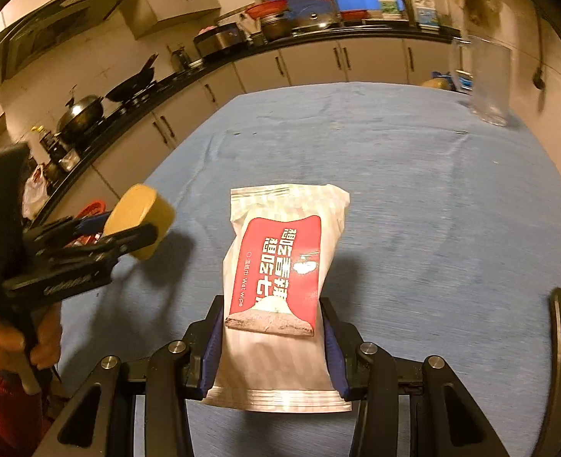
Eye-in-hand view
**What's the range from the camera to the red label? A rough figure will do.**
Its depth is about 10 cm.

